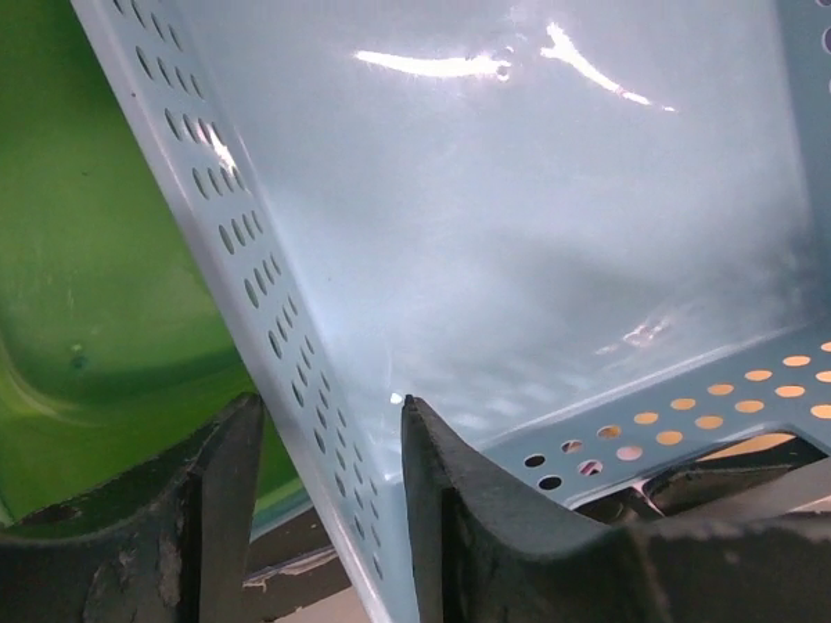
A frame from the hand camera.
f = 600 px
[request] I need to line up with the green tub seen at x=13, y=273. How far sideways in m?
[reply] Left by 0.133m.
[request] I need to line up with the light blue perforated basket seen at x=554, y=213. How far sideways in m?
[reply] Right by 0.084m.
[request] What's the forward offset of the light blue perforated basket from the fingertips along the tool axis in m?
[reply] 0.108m.
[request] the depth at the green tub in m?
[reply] 0.240m.
